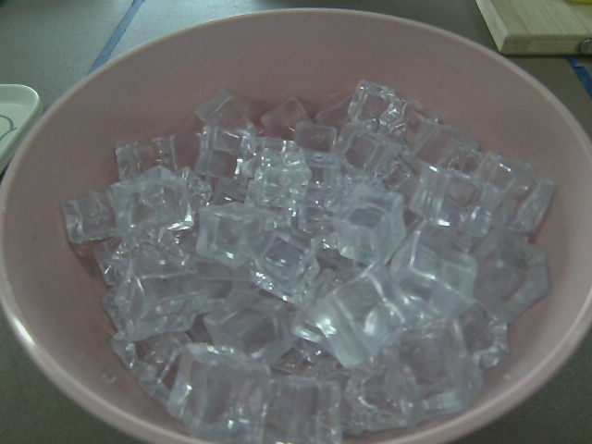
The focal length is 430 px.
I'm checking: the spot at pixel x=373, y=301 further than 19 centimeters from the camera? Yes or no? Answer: No
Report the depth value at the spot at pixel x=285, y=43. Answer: ~22.4 centimeters
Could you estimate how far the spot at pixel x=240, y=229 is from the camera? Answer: ~17.2 centimeters
